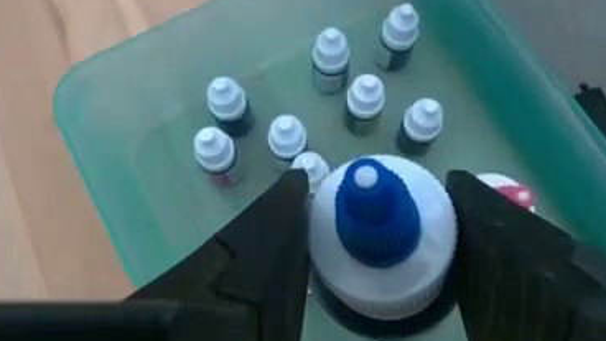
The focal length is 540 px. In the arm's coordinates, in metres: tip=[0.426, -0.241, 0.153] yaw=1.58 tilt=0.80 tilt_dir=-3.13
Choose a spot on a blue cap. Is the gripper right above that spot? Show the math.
Blue cap: at (369, 211)
Going straight down, the gripper lands at: (369, 210)
Offset right in the picture ~ -0.002 m
Offset up in the picture ~ -0.008 m
Picture right, in the arm's axes = (cos(yaw), sin(yaw)) = (cos(1.58), sin(1.58)) = (-0.009, 1.000)
Picture up, in the arm's axes = (-sin(yaw), cos(yaw)) = (-1.000, -0.009)
Move = offset right * picture right + offset up * picture up = -0.002 * (-0.009, 1.000) + (-0.008) * (-1.000, -0.009) = (0.008, -0.002) m
Target = tip + move = (0.426, -0.241) + (0.008, -0.002) = (0.434, -0.243) m
Length of the move = sqrt(0.008**2 + (-0.002)**2) = 0.008 m
Lined up (within 0.02 m)? 0.008 < 0.02, so yes
